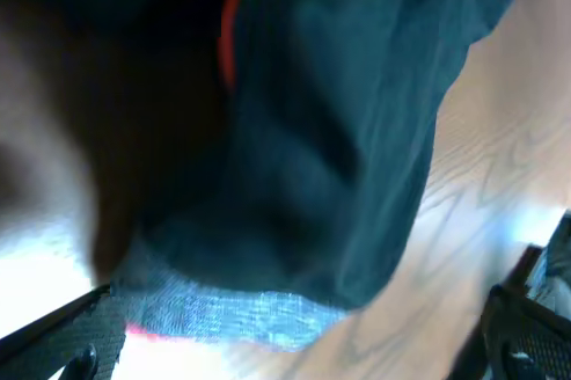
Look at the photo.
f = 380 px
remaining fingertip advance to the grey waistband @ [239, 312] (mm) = 15
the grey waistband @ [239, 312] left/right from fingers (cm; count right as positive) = -2
